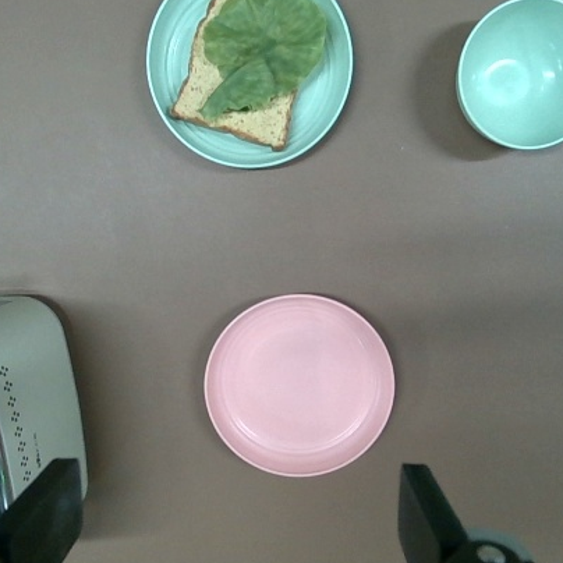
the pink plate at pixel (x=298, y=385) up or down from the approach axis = down
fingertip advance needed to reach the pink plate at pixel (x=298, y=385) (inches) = 16.3
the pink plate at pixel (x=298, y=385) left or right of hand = right
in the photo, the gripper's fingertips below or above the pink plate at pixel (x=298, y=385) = below
